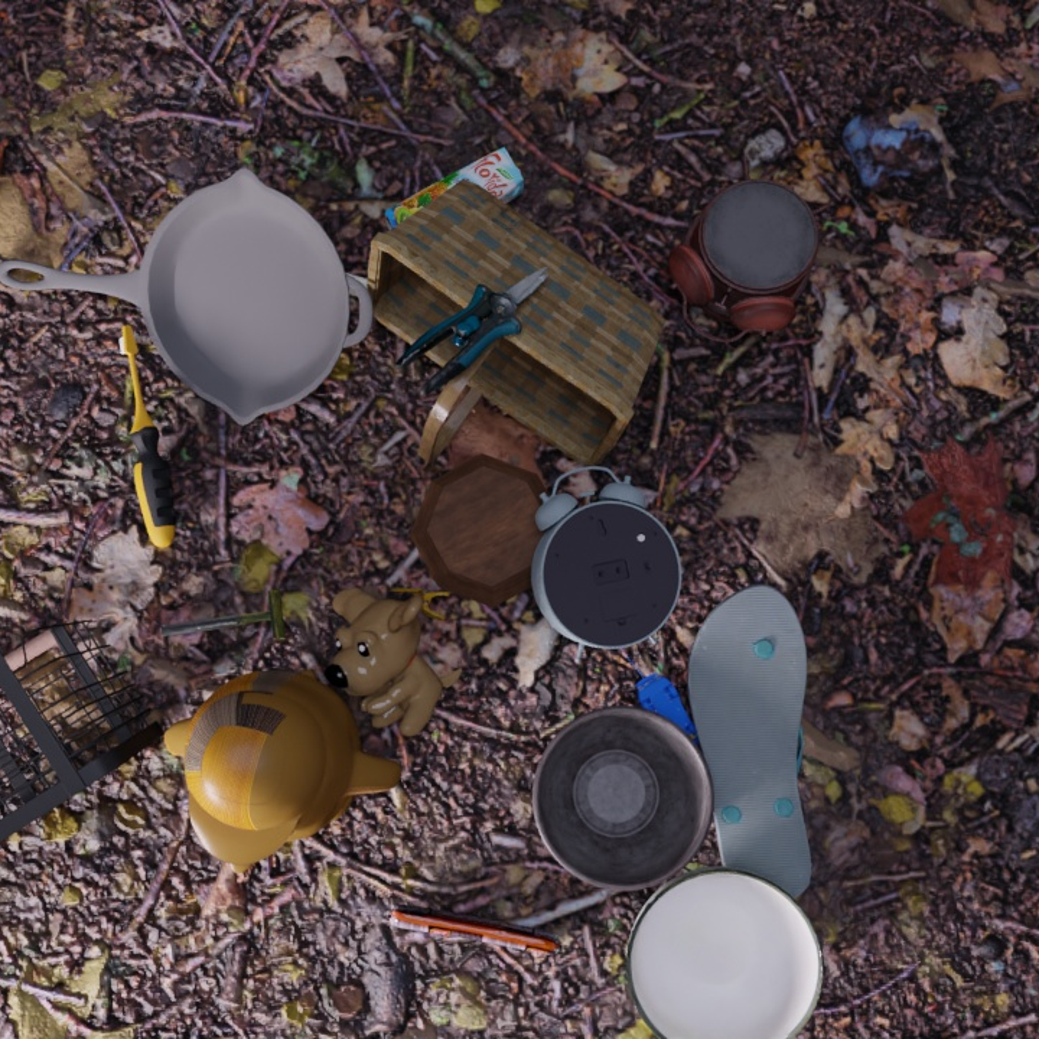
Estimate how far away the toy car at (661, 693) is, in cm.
113.0
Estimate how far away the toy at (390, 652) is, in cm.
109.9
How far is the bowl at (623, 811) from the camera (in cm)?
109.0
